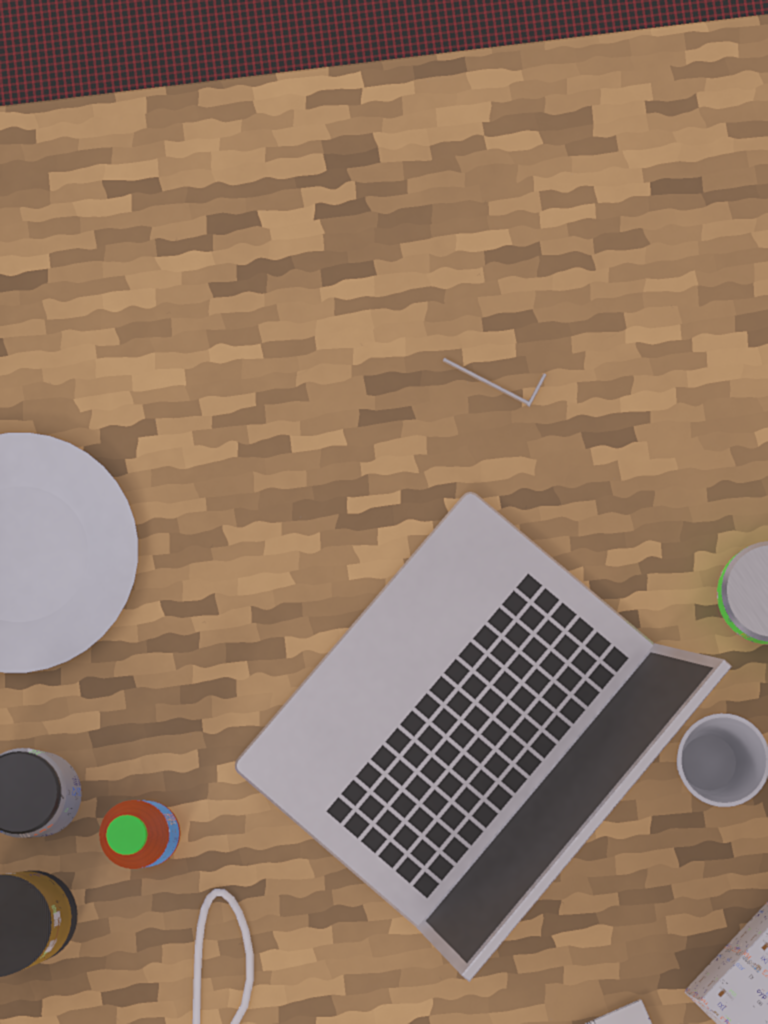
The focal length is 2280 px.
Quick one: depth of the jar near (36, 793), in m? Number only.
1.81
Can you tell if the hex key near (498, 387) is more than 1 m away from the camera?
yes
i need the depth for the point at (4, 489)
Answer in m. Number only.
1.95
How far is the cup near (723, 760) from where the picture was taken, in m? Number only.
1.92
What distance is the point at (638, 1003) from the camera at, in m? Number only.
1.89
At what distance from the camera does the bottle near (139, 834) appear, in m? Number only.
1.75
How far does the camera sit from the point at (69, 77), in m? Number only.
2.80
